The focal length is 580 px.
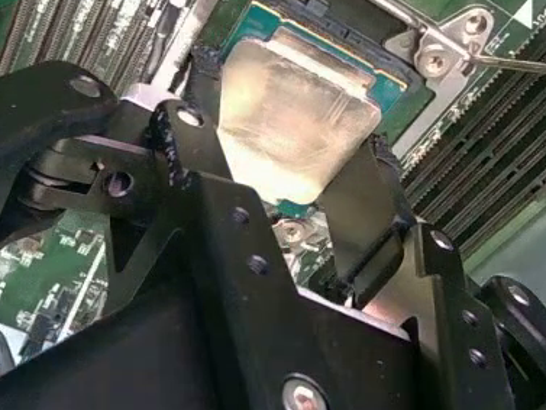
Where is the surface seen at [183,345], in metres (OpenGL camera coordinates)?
(-0.011, -0.017, -0.071)

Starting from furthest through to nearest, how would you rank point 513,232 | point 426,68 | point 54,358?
point 513,232 → point 426,68 → point 54,358

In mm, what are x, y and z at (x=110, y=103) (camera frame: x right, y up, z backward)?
(-30, 19, -103)

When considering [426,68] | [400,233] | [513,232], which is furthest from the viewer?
[513,232]

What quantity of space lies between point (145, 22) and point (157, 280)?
81 millimetres

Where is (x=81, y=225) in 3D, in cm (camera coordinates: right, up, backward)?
(-6.5, -0.7, -19.4)

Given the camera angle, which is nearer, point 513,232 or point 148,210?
point 148,210

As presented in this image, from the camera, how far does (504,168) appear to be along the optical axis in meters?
0.176

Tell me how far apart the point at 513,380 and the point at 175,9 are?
0.369 feet

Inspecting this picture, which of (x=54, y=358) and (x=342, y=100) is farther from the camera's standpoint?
(x=342, y=100)

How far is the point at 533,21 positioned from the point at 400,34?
35mm

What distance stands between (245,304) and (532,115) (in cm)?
12.6

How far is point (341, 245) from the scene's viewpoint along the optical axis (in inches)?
5.62

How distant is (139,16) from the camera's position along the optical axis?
14.5cm

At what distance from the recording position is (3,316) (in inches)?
8.83

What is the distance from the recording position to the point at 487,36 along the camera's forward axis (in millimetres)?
150

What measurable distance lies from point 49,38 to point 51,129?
0.071m

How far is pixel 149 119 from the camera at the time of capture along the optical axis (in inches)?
4.47

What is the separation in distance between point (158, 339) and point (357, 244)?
0.248 feet

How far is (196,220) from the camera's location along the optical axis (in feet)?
0.277

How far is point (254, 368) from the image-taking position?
0.211ft

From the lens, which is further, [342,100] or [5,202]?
[342,100]

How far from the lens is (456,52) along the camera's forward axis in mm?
148
